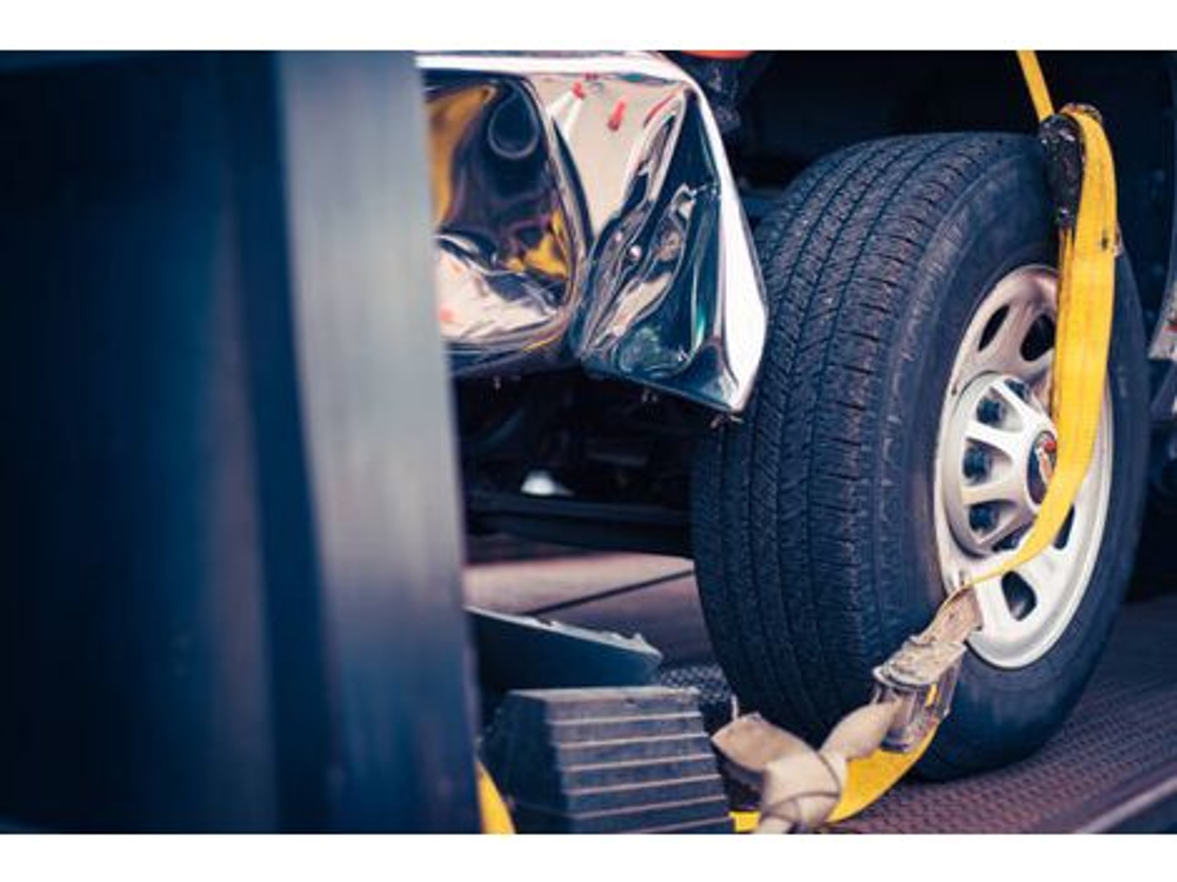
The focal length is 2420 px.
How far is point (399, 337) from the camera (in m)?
1.995
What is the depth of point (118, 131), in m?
2.033
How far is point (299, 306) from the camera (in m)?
1.936
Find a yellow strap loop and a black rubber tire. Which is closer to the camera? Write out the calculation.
Yellow strap loop: pixel (1065, 389), depth ≈ 304.3 cm
Black rubber tire: pixel (875, 444), depth ≈ 274.8 cm
Depths: 274.8 < 304.3
Closer: black rubber tire
